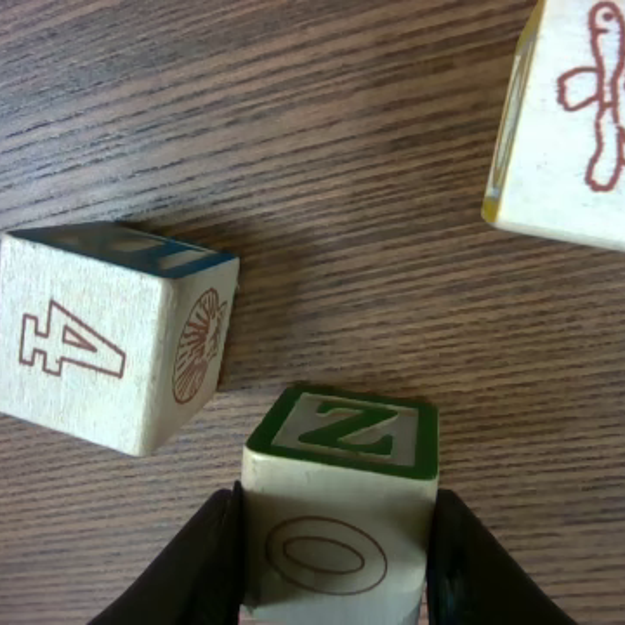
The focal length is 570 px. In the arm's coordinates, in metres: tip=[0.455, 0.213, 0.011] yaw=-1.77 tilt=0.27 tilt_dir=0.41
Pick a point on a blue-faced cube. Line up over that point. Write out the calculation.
Blue-faced cube: at (117, 294)
Spot straight below the gripper: (335, 517)
Gap right in the picture ≈ -0.031 m
Gap up in the picture ≈ 0.039 m
Picture right, in the arm's axes = (cos(yaw), sin(yaw)) = (cos(-1.77), sin(-1.77)) = (-0.198, -0.980)
Picture up, in the arm's axes = (-sin(yaw), cos(yaw)) = (0.980, -0.198)
Move = gap right × picture right + gap up × picture up = -0.031 × (-0.198, -0.980) + 0.039 × (0.980, -0.198) = (0.044, 0.023) m
Goal = tip + move = (0.455, 0.213) + (0.044, 0.023) = (0.499, 0.236) m
Length of the move = √(0.044² + 0.023²) = 0.050 m
Lined up before the move (within 0.02 m)? 0.050 ≥ 0.02, so no
